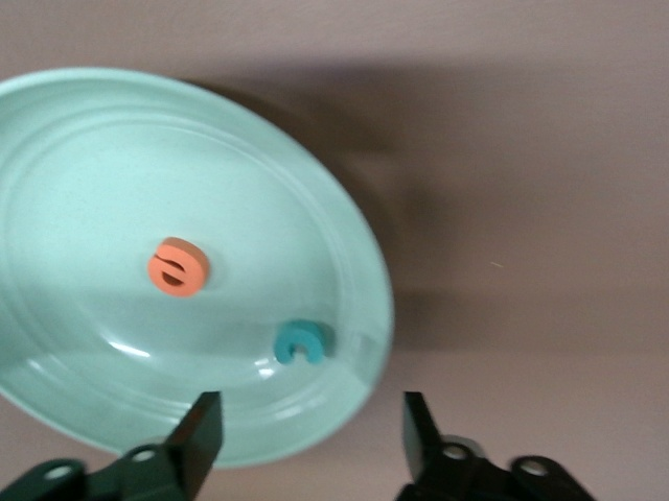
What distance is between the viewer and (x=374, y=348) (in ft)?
0.585

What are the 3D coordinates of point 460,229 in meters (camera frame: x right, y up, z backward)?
(0.053, 0.011, -0.177)

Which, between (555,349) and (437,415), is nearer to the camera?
(555,349)

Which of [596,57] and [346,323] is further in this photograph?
[346,323]

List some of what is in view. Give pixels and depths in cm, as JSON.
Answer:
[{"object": "green plate", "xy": [94, 137], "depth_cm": 15.6}]

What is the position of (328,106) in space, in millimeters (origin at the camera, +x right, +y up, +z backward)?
(-3, 57, -154)

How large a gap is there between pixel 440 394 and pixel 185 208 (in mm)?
164

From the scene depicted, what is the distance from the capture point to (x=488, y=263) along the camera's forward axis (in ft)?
0.605

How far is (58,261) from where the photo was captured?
0.612 feet

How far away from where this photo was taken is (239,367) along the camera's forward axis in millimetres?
212

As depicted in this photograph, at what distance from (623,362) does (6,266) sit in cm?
30.6

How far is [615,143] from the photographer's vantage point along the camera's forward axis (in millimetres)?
158

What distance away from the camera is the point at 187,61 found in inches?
5.82

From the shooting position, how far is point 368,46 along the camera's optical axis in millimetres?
144

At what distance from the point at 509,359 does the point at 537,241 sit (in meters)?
0.069

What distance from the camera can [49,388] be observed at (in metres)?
0.205

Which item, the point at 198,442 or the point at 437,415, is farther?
the point at 437,415

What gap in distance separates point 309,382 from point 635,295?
16.2 cm
